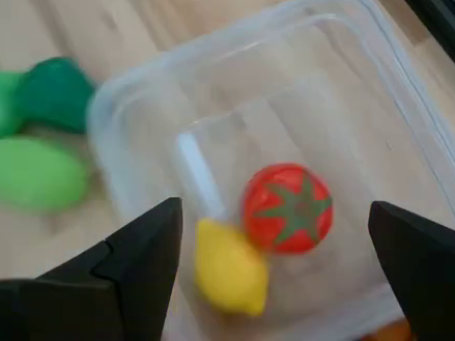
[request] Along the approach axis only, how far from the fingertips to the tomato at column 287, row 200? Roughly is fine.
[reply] The remaining forward travel before the fingers are even with the tomato at column 287, row 200 is 7 cm.
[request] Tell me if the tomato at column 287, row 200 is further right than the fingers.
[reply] yes
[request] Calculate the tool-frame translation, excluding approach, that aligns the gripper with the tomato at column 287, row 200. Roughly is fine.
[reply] The alignment correction needed for the tomato at column 287, row 200 in the gripper's own frame is 1 cm to the right and 3 cm down.
